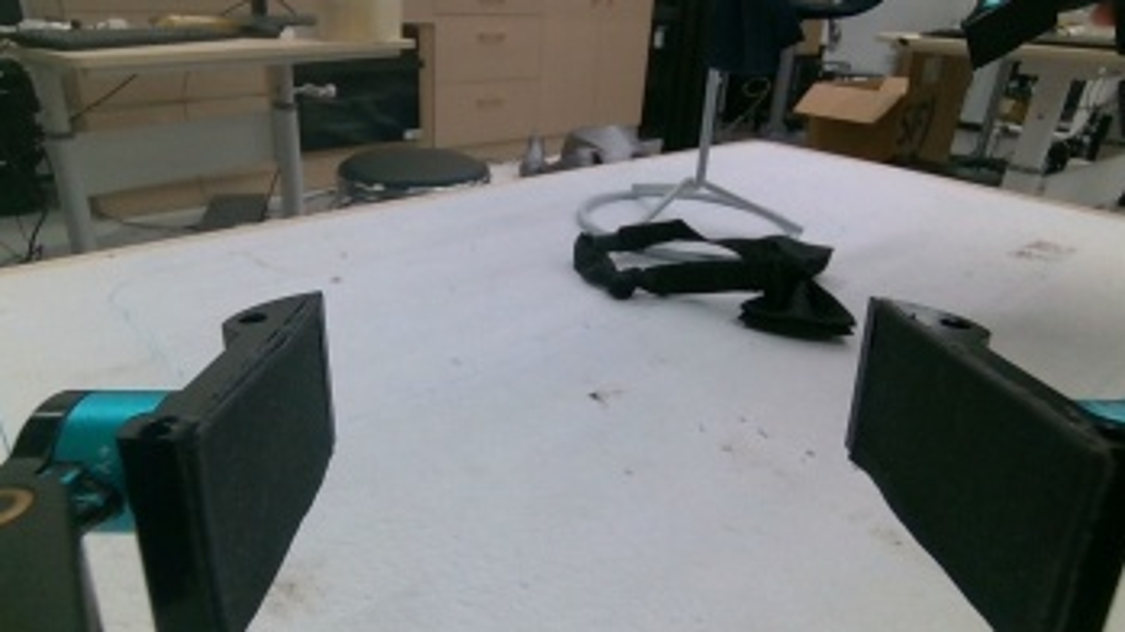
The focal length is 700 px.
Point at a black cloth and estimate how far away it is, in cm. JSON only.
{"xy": [775, 262], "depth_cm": 32.7}
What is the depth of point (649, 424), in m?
0.240
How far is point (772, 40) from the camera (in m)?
0.319
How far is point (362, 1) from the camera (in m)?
1.567
